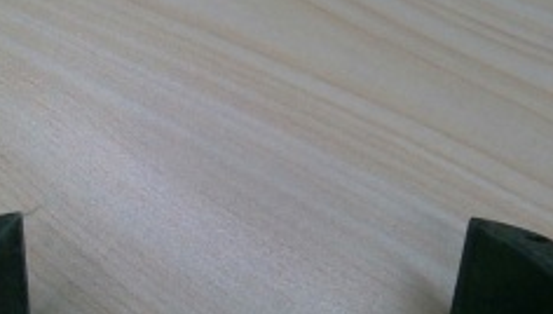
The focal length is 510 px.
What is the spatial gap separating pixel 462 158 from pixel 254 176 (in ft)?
0.163

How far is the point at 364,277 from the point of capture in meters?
0.108

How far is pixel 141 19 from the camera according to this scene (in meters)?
0.140

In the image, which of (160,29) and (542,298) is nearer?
(542,298)

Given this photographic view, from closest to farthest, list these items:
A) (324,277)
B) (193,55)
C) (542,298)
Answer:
(542,298)
(324,277)
(193,55)

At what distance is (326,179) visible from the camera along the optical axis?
0.120 m

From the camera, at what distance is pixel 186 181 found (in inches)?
4.50

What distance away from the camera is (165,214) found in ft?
0.358

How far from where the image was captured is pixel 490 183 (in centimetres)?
12.6

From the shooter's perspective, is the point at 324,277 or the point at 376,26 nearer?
the point at 324,277

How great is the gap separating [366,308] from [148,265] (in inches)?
1.78

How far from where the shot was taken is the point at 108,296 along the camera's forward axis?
0.097m

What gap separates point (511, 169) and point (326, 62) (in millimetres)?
51

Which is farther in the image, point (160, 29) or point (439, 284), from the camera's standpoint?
point (160, 29)

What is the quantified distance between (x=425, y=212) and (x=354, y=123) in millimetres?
27

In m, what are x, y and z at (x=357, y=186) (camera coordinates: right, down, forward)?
(0.018, 0.007, 0.120)

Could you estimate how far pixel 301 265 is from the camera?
108 mm

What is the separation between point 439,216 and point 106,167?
7.5 cm

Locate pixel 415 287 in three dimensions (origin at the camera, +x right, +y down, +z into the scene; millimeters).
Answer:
(28, 27, 109)

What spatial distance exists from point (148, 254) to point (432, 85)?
8.4 cm

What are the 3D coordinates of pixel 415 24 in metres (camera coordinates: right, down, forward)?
(0.037, -0.036, 0.152)

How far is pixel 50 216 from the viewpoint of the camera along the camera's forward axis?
10.5 centimetres

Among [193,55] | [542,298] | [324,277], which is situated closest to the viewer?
[542,298]
